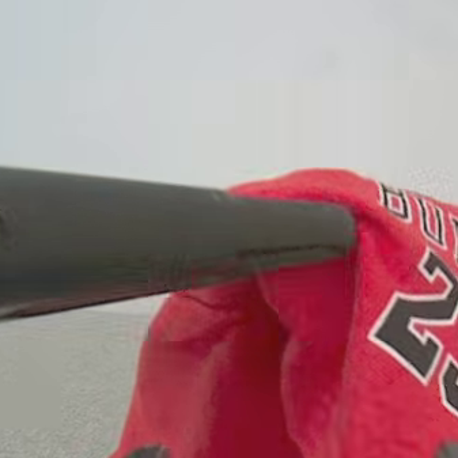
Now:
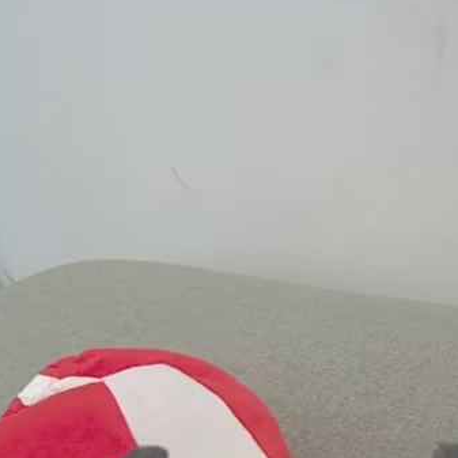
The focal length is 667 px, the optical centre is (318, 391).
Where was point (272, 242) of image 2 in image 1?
hidden
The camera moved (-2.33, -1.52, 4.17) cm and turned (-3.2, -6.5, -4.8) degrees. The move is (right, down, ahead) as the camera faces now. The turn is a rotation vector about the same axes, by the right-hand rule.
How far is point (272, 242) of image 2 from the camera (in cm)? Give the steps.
In image 1: hidden, so can't triangulate
Estimated depth ≈ 66.4 cm
